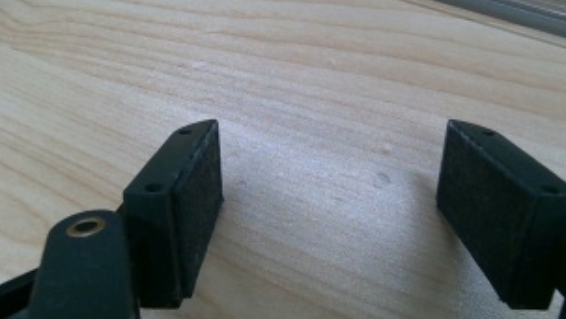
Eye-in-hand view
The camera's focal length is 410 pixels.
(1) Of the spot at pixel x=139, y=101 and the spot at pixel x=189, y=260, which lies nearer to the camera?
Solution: the spot at pixel x=189, y=260
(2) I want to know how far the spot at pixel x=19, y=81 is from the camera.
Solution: about 128 mm
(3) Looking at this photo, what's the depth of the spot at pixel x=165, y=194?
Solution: about 62 mm
